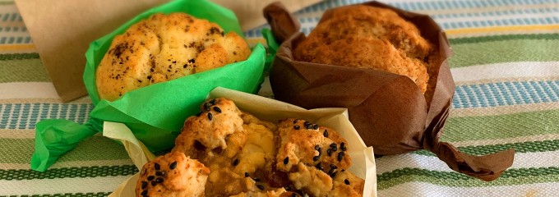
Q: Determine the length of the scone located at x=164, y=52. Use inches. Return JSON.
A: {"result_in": 3.0}
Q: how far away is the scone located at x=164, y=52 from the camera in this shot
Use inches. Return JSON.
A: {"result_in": 17.9}
